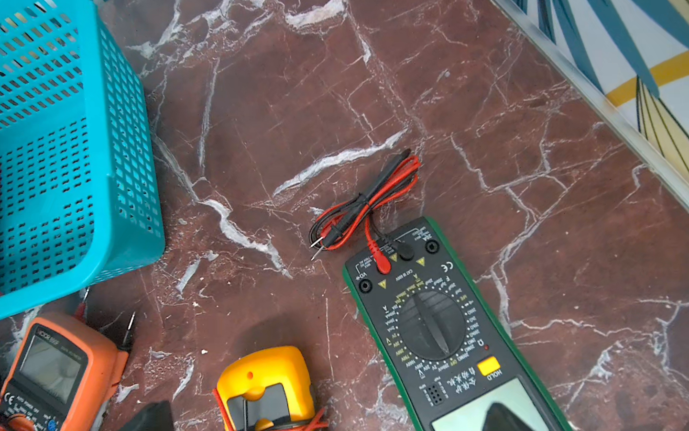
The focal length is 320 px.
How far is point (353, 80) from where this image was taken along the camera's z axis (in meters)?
0.31

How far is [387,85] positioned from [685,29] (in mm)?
203

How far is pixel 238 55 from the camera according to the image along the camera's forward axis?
340 mm

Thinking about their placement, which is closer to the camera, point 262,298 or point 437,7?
point 262,298

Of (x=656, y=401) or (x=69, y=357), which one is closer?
(x=656, y=401)

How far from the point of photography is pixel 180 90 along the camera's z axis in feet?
1.12

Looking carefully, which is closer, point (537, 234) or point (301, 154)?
point (537, 234)

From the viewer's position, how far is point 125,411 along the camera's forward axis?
0.27 metres

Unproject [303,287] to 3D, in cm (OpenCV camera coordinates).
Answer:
(-3.6, 5.8, 27.4)

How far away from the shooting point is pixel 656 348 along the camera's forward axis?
23.0 centimetres

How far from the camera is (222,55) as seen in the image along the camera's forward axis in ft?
1.13

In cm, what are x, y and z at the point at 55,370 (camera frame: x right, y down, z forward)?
(-24.0, 12.0, 24.4)

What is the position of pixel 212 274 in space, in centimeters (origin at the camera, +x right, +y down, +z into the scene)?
(-12.4, 5.1, 28.9)

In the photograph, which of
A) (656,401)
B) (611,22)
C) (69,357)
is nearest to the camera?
(656,401)

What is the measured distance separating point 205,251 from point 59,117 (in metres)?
0.24

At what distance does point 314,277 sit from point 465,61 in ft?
0.72

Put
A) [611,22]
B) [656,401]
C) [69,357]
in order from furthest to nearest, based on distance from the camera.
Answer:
1. [611,22]
2. [69,357]
3. [656,401]

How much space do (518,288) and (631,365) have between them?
0.267ft

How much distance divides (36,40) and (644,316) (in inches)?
21.67

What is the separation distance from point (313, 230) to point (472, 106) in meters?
0.17

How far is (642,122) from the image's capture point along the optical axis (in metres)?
0.31

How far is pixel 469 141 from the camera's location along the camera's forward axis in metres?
0.28

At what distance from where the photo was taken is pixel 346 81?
31.4 centimetres
